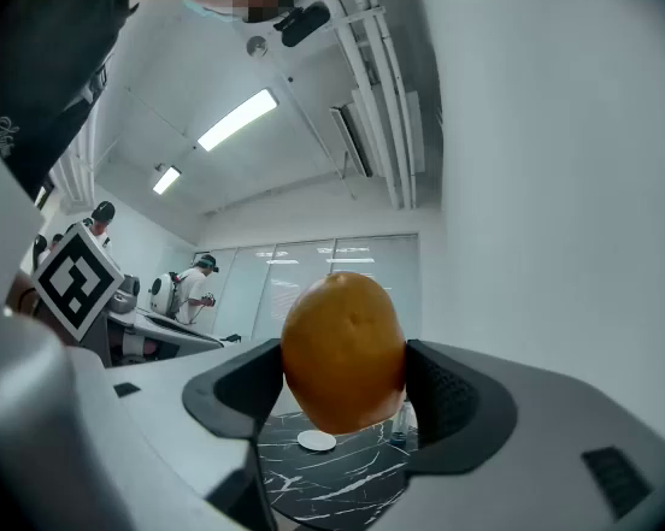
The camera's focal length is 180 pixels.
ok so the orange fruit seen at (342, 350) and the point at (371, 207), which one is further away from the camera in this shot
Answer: The point at (371, 207).
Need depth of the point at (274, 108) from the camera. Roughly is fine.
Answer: 174 cm.
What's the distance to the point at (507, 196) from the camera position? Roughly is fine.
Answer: 38 cm.
